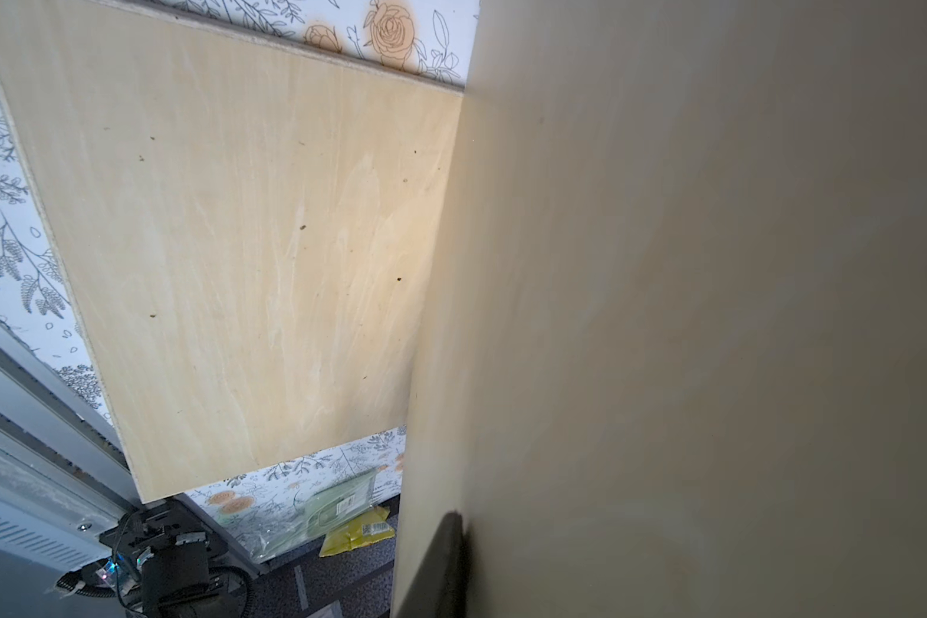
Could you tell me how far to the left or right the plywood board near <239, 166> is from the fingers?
Left: 155 mm
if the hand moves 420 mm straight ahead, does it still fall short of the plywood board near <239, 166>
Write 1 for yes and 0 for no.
0
